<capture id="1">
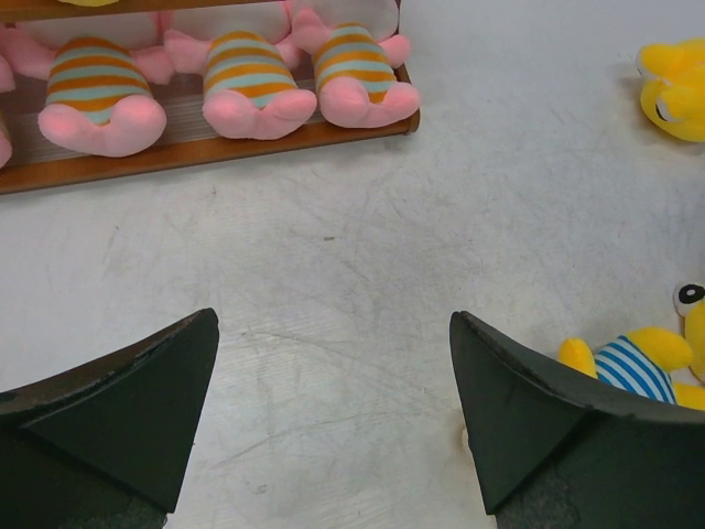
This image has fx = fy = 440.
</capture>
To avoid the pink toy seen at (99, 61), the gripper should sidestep right.
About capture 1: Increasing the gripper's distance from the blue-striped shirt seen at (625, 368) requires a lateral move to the left.
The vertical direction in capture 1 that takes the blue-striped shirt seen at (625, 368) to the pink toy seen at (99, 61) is up.
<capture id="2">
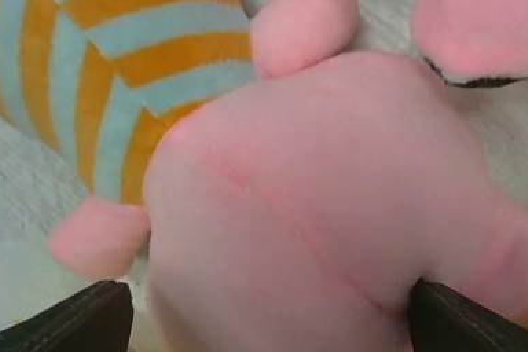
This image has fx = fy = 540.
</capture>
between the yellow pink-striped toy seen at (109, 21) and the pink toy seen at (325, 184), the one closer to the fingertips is the pink toy.
